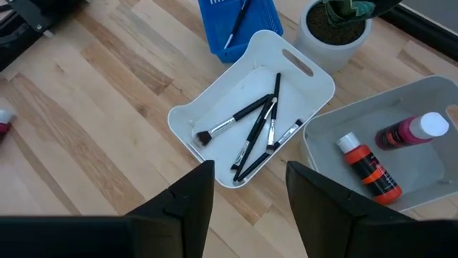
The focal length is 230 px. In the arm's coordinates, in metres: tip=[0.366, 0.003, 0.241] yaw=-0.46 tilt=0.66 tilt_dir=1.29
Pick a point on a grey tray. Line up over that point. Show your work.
Grey tray: pixel (436, 190)
Where the gripper would land: (258, 189)
Gap right in the image ≈ 0.228 m
Gap up in the image ≈ -0.001 m
Image right, in the arm's axes = (cos(yaw), sin(yaw)) = (cos(-0.46), sin(-0.46)) = (0.896, -0.444)
Image up, in the arm's axes = (-sin(yaw), cos(yaw)) = (0.444, 0.896)
Move = gap right * image right + gap up * image up = 0.228 * (0.896, -0.444) + (-0.001) * (0.444, 0.896) = (0.204, -0.102) m
Target = tip + move = (0.366, 0.003) + (0.204, -0.102) = (0.570, -0.099) m
Distance to move = sqrt(0.204^2 + (-0.102)^2) = 0.228 m
Lined up before moving (within 0.02 m)? 0.228 >= 0.02, so no
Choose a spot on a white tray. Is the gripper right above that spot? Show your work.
White tray: pixel (187, 117)
Where the gripper would land: (258, 189)
Gap right in the image ≈ -0.102 m
Gap up in the image ≈ 0.103 m
Image right, in the arm's axes = (cos(yaw), sin(yaw)) = (cos(-0.46), sin(-0.46)) = (0.896, -0.444)
Image up, in the arm's axes = (-sin(yaw), cos(yaw)) = (0.444, 0.896)
Move = gap right * image right + gap up * image up = -0.102 * (0.896, -0.444) + 0.103 * (0.444, 0.896) = (-0.046, 0.138) m
Target = tip + move = (0.366, 0.003) + (-0.046, 0.138) = (0.320, 0.141) m
Distance to move = sqrt((-0.046)^2 + 0.138^2) = 0.145 m
Lined up (within 0.02 m)? 0.145 >= 0.02, so no
